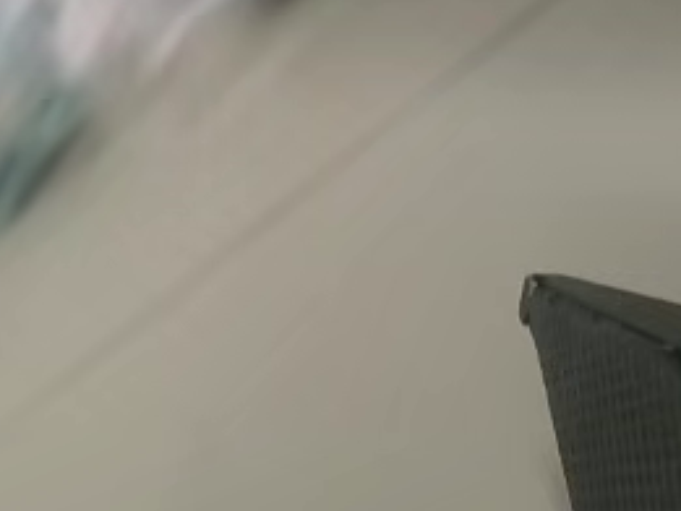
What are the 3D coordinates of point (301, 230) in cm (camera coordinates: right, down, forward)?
(-1.1, -0.7, 28.2)

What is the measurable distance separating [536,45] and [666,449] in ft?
0.656

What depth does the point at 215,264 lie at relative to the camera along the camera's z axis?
0.303m

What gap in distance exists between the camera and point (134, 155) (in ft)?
1.458

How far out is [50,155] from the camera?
492 mm

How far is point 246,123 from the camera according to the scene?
375 millimetres

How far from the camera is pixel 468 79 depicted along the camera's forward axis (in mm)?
283

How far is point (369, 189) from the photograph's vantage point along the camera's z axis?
0.274 m

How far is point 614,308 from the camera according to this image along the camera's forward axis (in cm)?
9.6

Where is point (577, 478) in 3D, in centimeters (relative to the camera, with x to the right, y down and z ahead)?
(2.1, 2.0, 10.0)

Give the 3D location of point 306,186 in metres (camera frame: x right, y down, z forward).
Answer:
(-0.011, -0.020, 0.303)

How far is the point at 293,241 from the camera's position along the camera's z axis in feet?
0.920

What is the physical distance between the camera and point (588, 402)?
3.88 inches
